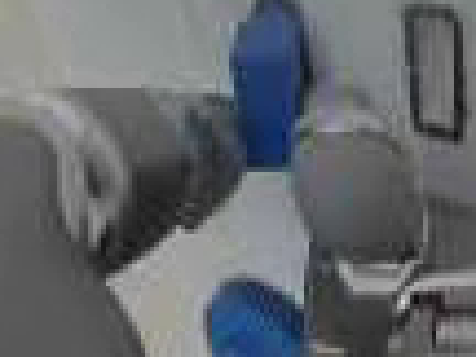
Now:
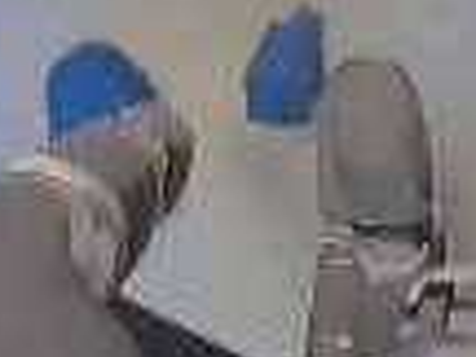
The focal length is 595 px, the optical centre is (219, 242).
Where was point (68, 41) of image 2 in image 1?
[233, 272]
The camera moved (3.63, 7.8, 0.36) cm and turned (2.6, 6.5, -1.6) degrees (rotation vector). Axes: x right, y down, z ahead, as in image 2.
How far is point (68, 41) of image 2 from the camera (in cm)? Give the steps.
In image 1: (233, 272)
Lens distortion: too large to triangulate
Depth: about 21.2 cm
